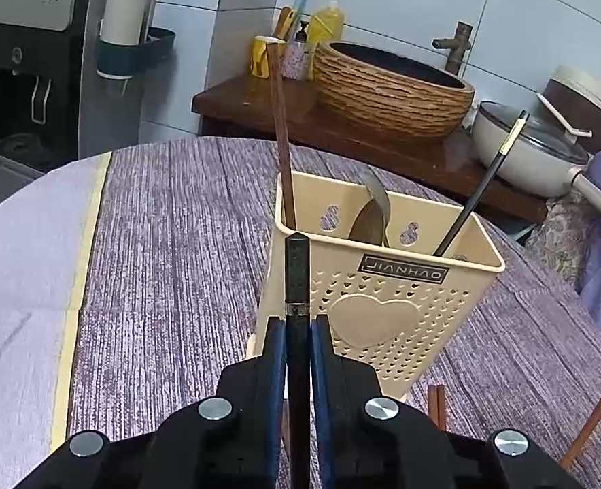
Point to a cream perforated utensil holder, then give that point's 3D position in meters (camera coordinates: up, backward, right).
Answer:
(383, 304), at (-0.035, -0.243, 0.049)

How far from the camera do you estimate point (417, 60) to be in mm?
1016

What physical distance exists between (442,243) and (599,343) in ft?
1.166

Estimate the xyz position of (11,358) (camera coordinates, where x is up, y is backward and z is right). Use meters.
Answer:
(-0.091, -0.256, -0.221)

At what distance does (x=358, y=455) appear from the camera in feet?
0.219

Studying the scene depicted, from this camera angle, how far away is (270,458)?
0.218 ft

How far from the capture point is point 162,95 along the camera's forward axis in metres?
0.903

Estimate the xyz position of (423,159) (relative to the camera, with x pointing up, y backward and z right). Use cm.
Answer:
(16.8, -79.1, 24.5)

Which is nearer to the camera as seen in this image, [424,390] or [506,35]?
[424,390]

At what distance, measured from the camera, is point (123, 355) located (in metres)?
0.296

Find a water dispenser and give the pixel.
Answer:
(46, 65)

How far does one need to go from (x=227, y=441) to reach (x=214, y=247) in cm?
37.0

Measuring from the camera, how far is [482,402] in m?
0.336

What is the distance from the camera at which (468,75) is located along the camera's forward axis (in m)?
1.071

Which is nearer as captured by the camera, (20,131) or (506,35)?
(20,131)

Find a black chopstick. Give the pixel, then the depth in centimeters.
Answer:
(298, 276), 11.8 centimeters

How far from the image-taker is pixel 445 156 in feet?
2.776

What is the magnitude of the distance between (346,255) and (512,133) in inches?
6.40

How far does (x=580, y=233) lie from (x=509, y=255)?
348mm

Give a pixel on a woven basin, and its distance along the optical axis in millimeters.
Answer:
(393, 99), 764 millimeters

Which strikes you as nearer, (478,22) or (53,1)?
(53,1)
